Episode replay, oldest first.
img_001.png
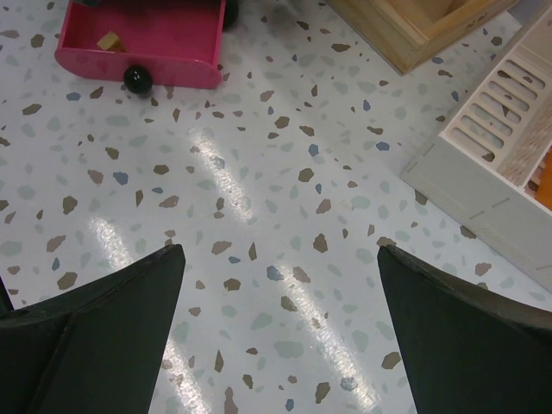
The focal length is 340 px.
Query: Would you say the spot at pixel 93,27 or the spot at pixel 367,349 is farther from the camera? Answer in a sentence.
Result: The spot at pixel 93,27 is the farther one.
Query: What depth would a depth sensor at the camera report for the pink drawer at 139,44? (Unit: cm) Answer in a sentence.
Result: The camera is 40.6 centimeters from the pink drawer at 139,44.
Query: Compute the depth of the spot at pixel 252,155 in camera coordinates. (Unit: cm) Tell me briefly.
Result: 37.6 centimeters or so.
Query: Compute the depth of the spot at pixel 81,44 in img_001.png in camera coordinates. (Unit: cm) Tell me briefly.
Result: 39.2 centimeters or so.
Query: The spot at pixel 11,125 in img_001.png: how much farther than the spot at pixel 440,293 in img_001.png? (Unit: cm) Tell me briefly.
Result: 27.6 centimeters, approximately.
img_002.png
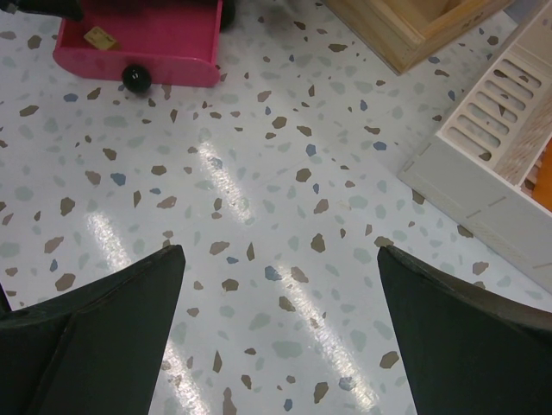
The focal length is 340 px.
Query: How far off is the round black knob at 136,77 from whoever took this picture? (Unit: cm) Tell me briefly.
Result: 36.0 centimeters or so.
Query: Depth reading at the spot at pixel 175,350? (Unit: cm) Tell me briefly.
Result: 30.7 centimeters.
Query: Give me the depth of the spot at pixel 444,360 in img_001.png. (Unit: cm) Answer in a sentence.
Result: The spot at pixel 444,360 in img_001.png sits about 9.0 centimeters away.
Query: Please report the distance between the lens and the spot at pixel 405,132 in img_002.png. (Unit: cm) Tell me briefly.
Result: About 40.1 centimeters.
